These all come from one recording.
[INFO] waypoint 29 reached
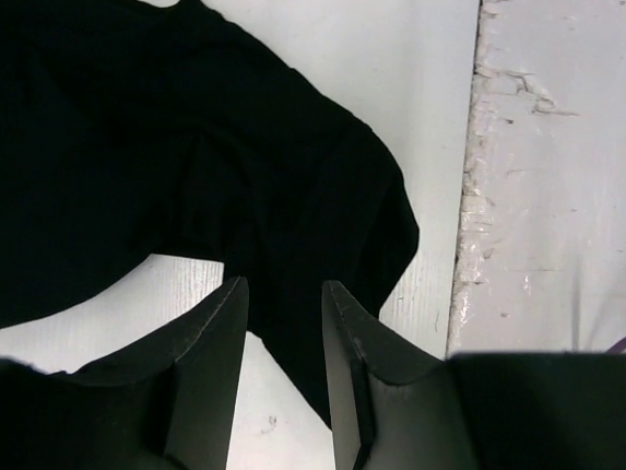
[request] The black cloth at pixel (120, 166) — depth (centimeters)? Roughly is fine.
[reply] 31 centimetres
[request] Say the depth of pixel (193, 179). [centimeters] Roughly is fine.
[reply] 31 centimetres
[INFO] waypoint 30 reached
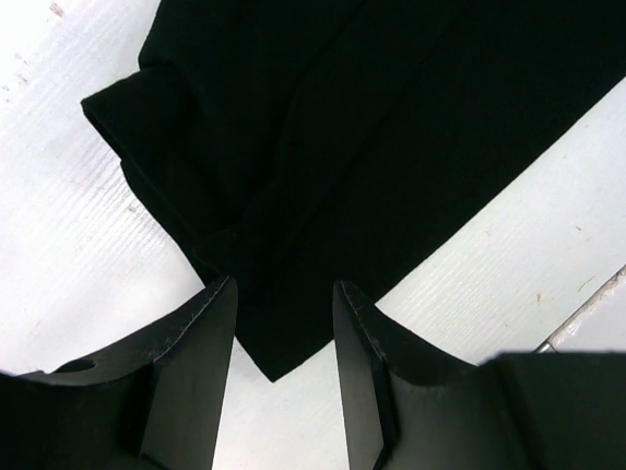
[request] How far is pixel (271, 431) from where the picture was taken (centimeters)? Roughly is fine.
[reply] 26 centimetres
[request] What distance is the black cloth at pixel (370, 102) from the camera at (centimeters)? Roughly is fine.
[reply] 22 centimetres
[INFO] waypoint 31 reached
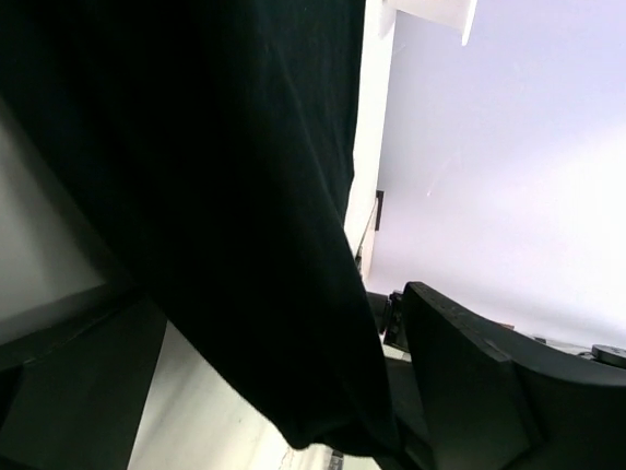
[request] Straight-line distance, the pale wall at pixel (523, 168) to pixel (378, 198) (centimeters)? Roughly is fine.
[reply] 28 centimetres
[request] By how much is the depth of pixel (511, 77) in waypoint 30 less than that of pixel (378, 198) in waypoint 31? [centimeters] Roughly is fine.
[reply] 67 centimetres
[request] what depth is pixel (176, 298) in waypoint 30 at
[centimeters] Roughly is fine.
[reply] 24 centimetres
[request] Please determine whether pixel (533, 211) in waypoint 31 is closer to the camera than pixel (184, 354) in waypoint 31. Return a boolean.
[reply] False
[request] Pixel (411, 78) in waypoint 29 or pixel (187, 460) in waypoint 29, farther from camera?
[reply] Pixel (411, 78) in waypoint 29
